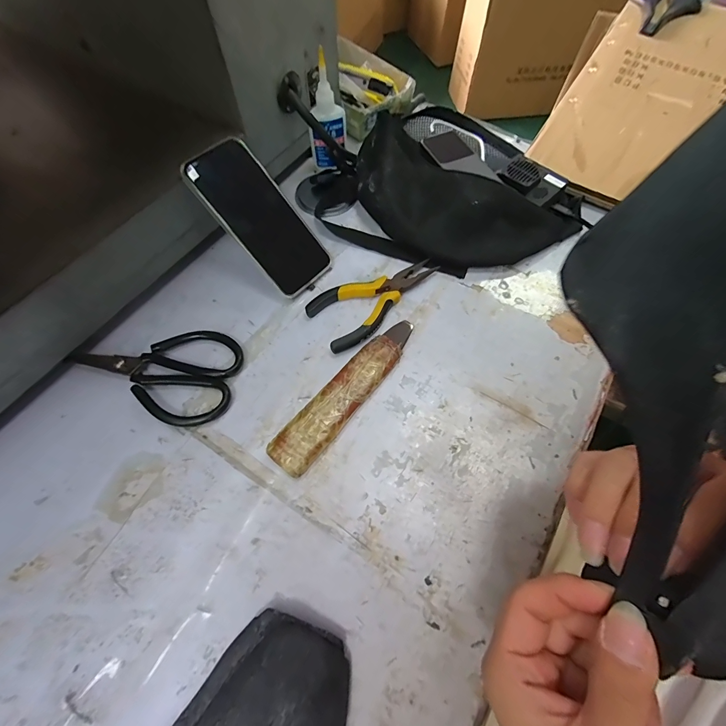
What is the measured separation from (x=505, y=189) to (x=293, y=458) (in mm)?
375

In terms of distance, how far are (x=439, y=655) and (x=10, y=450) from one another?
16.17 inches

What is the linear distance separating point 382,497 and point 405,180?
13.46 inches

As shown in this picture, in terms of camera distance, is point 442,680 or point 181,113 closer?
point 442,680

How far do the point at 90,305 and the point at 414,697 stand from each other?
16.82 inches

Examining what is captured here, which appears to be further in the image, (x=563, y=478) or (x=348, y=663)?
(x=563, y=478)

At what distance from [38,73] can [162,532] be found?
1.850 feet

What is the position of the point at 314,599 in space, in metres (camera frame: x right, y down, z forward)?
(-0.038, 0.186, 0.271)

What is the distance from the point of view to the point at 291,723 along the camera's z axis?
225 millimetres

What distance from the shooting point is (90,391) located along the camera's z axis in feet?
1.126

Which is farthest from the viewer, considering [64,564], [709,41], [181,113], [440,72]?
[440,72]

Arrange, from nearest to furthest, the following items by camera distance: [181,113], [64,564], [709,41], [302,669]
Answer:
[302,669], [64,564], [181,113], [709,41]

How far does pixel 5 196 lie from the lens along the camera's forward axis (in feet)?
1.085

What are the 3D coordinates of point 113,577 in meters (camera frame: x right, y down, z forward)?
(-0.200, 0.172, 0.276)

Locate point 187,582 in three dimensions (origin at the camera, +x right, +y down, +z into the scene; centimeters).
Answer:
(-14.0, 17.5, 27.5)

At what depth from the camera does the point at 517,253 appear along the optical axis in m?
0.415

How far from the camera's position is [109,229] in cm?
33.1

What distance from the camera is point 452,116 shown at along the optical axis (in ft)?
1.612

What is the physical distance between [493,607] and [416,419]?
159 mm

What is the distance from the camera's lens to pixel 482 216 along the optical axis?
401 millimetres

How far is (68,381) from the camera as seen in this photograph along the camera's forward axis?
13.66 inches

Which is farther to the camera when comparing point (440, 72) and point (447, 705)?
point (440, 72)

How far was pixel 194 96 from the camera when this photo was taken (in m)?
0.381
